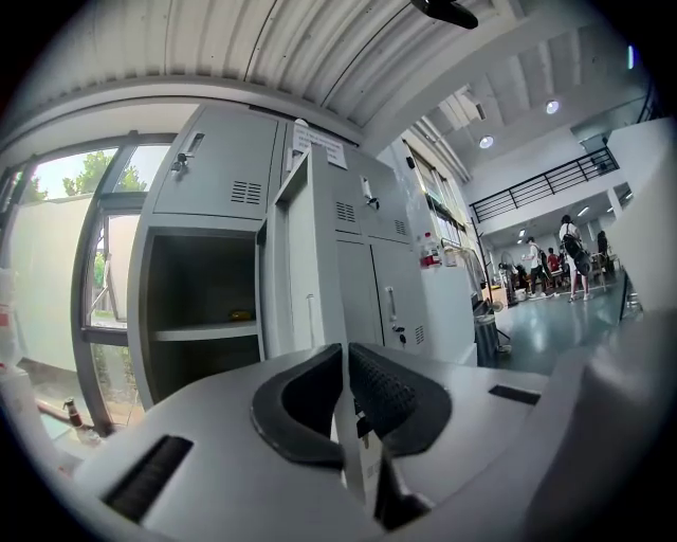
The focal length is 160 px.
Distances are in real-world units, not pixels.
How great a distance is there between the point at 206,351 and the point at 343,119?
203.6 cm

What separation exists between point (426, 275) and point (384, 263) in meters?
0.269

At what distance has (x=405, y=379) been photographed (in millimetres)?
61

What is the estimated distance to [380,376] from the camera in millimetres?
73

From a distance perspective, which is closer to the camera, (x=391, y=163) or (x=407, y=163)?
(x=391, y=163)

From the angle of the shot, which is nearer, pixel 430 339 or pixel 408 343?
pixel 408 343

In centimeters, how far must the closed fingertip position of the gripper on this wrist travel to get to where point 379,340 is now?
39.5

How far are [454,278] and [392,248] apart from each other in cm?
47.6

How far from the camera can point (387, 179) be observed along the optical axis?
701mm

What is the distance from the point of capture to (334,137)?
1.324 metres

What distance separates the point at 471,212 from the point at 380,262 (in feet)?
21.976

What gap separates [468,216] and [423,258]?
5268 millimetres

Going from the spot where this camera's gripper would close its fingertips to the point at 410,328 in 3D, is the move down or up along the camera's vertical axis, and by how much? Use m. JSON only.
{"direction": "down", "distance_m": 0.176}

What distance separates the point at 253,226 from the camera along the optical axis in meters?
0.329

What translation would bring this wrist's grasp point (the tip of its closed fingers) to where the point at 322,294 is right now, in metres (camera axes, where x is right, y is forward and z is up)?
(-0.022, 0.009, 0.032)

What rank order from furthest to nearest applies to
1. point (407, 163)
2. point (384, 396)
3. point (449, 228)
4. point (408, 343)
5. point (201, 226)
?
point (449, 228) > point (407, 163) > point (408, 343) > point (201, 226) > point (384, 396)

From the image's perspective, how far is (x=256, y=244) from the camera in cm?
32.7

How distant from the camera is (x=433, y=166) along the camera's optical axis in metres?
4.080

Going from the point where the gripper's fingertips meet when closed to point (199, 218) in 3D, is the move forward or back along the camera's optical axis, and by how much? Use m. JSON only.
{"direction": "forward", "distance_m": 0.155}

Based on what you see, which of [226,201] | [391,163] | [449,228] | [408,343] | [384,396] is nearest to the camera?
[384,396]

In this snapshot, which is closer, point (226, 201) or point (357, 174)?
point (226, 201)

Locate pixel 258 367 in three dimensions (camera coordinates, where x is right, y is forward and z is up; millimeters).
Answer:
(-43, 71, -54)

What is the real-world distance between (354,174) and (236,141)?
16.65 inches

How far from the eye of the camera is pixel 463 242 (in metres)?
3.877

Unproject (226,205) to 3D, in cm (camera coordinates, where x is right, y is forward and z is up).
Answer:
(-25.6, 30.3, 13.8)

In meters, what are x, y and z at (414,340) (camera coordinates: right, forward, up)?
(0.277, 0.534, -0.276)

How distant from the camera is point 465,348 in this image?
0.719 meters
